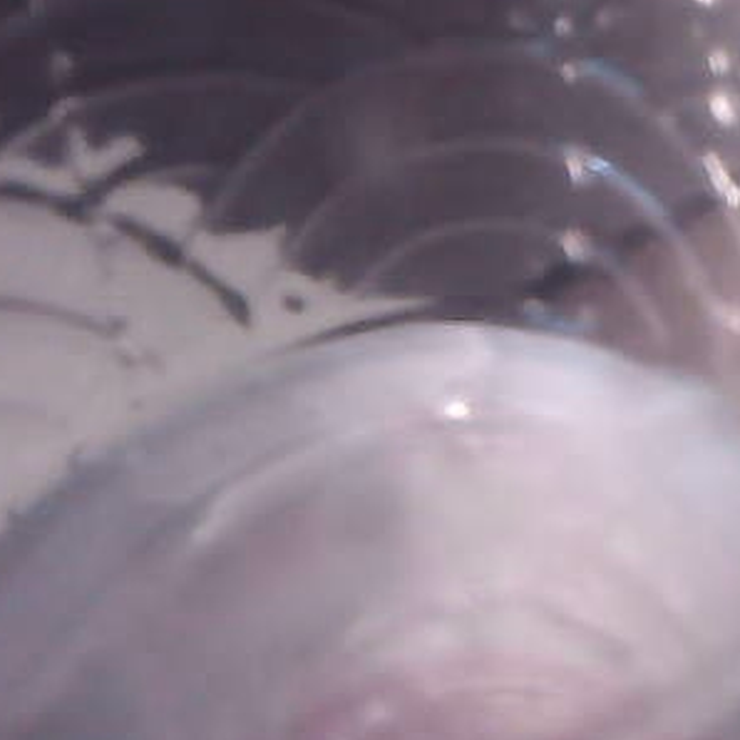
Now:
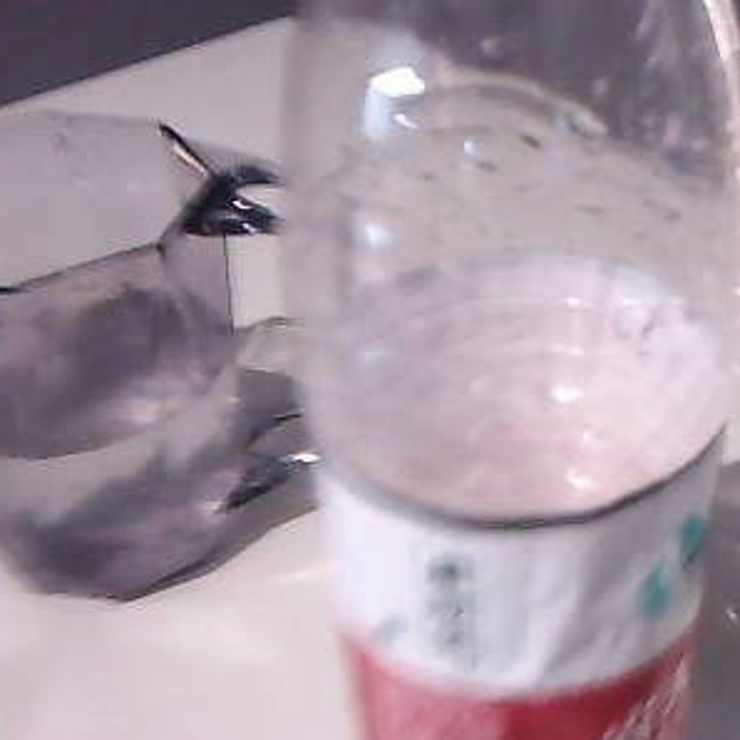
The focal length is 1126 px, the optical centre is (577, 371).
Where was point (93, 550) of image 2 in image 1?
out of view
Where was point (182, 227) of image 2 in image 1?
out of view
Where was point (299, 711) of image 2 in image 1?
out of view
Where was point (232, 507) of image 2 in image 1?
out of view
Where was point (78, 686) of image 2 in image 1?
out of view
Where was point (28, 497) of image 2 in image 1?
out of view
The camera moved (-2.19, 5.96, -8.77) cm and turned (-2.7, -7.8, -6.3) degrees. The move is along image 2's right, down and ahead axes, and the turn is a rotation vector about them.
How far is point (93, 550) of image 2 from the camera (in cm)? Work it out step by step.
Same point in image 1: out of view, so can't triangulate
Depth by eye ≈ 28.1 cm
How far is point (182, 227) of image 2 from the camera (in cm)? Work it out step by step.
Same point in image 1: out of view, so can't triangulate
Depth by eye ≈ 24.8 cm
